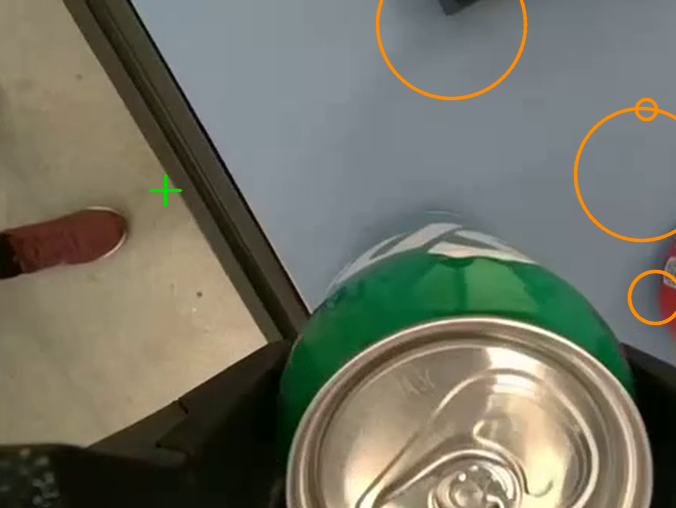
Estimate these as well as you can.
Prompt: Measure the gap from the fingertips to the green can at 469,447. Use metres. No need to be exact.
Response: 0.04 meters

